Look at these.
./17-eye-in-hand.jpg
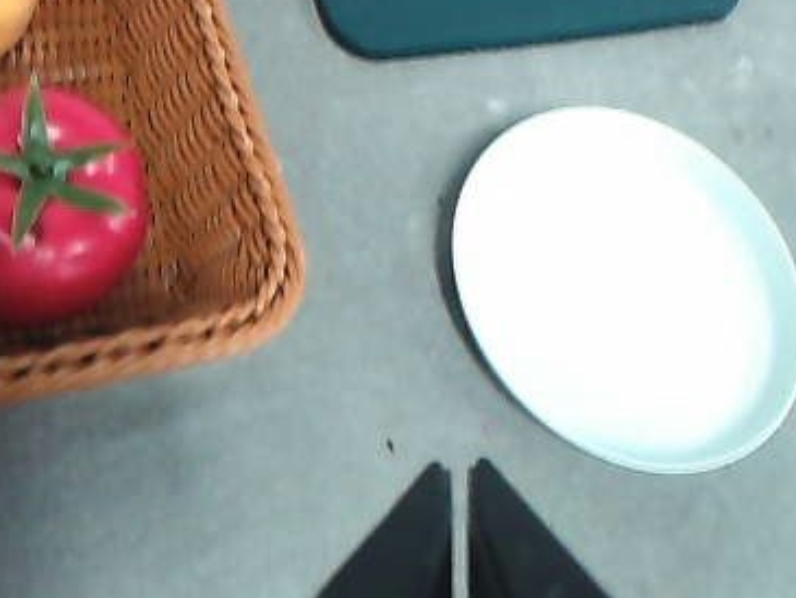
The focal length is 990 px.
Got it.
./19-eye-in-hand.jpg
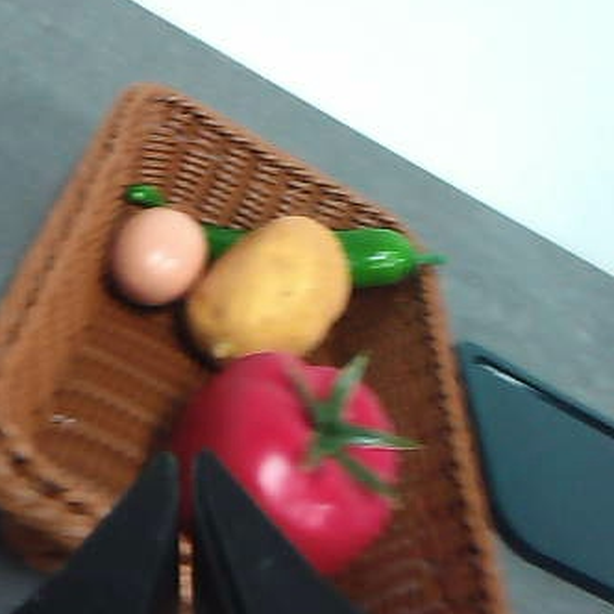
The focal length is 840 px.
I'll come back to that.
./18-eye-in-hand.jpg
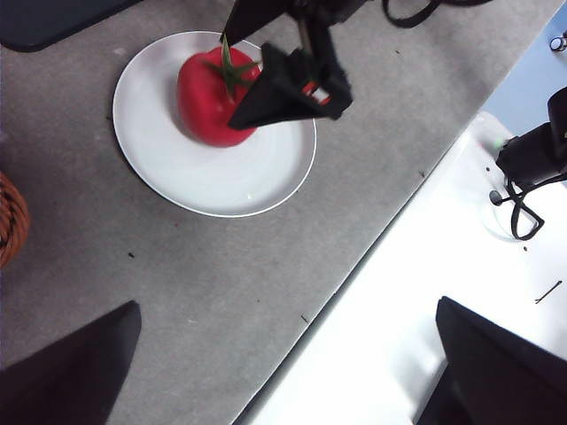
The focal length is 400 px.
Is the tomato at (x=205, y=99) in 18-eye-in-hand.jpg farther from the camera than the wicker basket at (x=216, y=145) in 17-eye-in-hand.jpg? no
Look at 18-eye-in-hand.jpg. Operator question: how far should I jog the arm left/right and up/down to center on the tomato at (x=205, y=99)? left by 6.9cm, then up by 4.3cm
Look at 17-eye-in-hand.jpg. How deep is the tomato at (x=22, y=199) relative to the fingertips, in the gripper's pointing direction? 19.4cm
